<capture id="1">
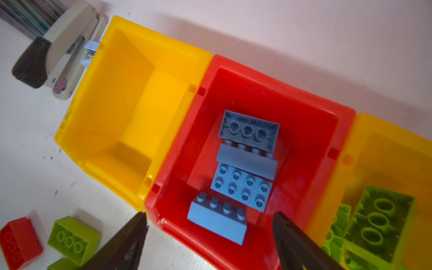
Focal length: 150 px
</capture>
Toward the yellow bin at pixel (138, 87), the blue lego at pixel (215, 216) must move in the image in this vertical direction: up.
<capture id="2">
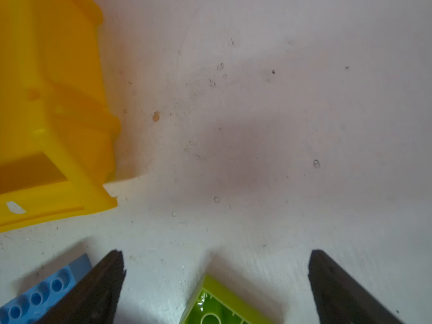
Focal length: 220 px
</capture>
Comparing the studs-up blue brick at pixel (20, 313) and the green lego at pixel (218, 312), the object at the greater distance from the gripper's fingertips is the studs-up blue brick.
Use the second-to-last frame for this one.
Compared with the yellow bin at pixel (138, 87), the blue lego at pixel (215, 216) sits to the right in the photo.
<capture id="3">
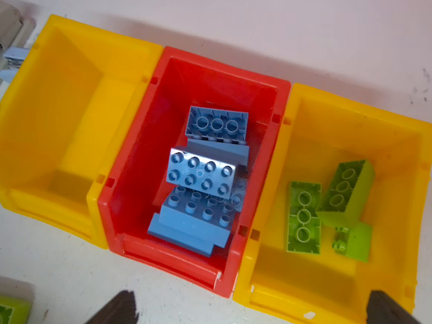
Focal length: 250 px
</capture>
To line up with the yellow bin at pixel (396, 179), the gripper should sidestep right.
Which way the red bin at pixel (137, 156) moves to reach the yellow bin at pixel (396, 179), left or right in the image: right.
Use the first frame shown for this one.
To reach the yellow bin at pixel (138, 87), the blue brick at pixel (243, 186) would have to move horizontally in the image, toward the left.
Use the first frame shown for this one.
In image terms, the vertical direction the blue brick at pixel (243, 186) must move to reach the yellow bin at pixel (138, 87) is up.
